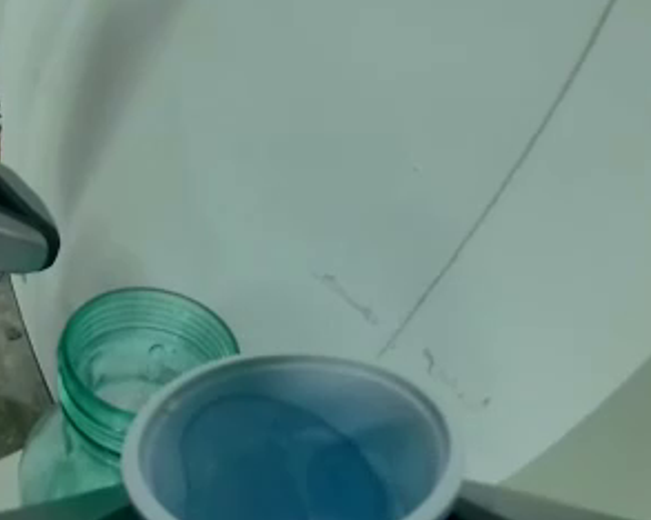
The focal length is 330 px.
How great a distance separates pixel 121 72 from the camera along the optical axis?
35.8cm

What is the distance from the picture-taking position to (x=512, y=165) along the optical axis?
147 millimetres

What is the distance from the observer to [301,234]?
220 millimetres

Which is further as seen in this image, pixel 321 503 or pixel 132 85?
pixel 132 85

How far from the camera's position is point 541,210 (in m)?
0.140

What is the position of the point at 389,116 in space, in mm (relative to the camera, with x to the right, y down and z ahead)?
(36, -79, 180)

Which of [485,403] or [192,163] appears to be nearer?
[485,403]

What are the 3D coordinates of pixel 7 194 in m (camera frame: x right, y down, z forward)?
(-0.193, -0.047, 0.156)

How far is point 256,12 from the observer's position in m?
0.227

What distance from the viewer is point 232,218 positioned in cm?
25.8

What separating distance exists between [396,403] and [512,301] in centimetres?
9.8

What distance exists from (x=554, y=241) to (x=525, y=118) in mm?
57

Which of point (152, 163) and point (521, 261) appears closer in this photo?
point (521, 261)

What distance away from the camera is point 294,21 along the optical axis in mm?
209

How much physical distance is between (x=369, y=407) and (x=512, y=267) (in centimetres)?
10.4

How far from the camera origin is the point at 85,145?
0.443 metres

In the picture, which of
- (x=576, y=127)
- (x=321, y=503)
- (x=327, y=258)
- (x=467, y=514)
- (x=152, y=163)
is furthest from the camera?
(x=152, y=163)

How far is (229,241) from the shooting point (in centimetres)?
26.2

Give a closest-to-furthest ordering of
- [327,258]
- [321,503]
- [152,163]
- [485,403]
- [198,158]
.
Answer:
[321,503], [485,403], [327,258], [198,158], [152,163]

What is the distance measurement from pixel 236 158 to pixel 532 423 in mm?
257

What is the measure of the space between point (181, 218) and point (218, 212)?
58 millimetres

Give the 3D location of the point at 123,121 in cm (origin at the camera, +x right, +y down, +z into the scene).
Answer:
(-24.1, -17.6, 35.9)

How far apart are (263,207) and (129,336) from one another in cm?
13.8
